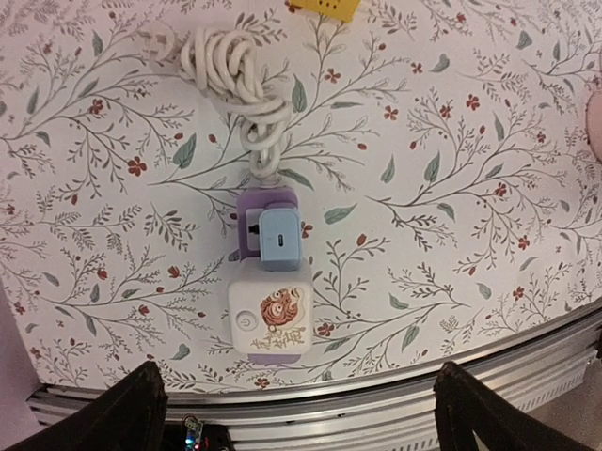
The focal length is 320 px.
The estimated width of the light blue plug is 3 centimeters.
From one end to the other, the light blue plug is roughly 4 centimeters.
